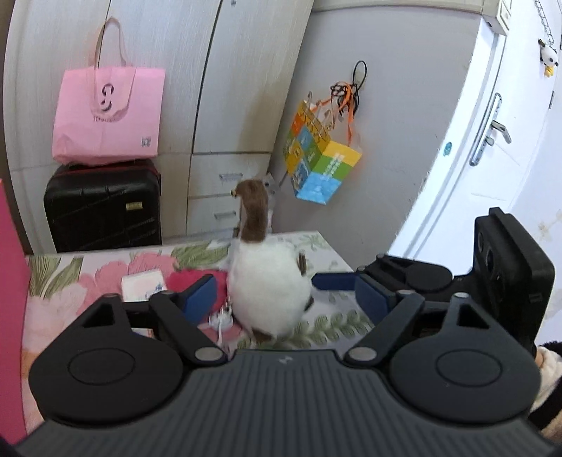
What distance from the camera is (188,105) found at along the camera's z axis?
0.77m

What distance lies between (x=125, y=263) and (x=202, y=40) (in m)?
0.74

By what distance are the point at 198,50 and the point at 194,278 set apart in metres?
0.77

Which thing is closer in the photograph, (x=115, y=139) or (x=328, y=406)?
(x=328, y=406)

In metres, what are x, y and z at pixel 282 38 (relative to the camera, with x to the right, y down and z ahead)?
(-0.003, -0.640, 0.788)

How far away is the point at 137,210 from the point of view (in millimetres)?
634

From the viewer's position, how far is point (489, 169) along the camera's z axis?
63.9cm

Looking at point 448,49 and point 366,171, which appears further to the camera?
point 366,171

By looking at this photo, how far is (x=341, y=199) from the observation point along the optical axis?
75.8cm

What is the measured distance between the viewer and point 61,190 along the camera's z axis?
0.49m

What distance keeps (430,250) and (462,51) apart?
1.923ft

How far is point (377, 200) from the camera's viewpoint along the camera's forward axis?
0.65 meters

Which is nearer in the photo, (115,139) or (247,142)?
(115,139)

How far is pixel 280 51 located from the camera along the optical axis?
32.25 inches

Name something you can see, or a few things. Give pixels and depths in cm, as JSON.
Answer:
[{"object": "black suitcase", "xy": [102, 207], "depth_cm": 56.8}, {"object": "pink bag", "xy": [109, 113], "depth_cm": 54.0}, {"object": "colourful bag", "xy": [321, 158], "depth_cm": 64.8}, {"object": "white plush toy", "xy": [269, 288], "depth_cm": 19.2}, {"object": "floral bedspread", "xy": [70, 278], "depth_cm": 19.3}, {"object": "white packet", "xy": [142, 287], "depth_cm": 20.2}]

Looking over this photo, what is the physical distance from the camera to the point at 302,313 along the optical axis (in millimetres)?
207

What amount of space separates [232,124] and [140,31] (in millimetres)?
485

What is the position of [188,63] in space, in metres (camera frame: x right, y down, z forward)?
(-0.300, -0.481, 0.682)
